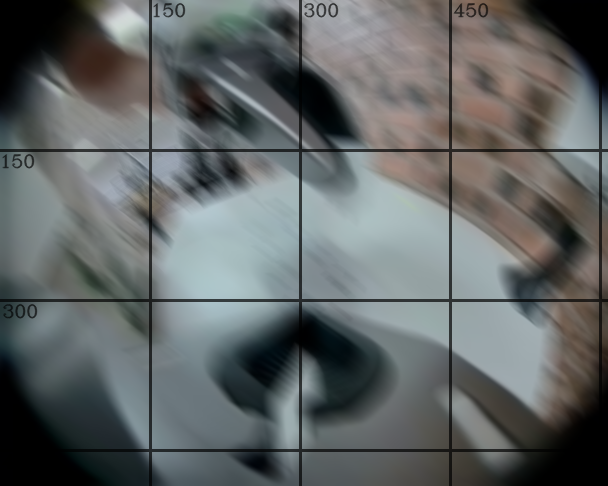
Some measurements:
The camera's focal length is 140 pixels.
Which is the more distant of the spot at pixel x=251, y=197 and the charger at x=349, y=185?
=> The spot at pixel x=251, y=197
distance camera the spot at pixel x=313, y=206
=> About 25.4 cm
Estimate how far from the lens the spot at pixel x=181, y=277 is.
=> About 16.7 cm
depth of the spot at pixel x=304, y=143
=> About 6.1 cm
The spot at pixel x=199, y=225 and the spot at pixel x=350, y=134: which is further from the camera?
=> The spot at pixel x=199, y=225
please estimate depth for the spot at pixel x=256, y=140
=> About 6.8 cm
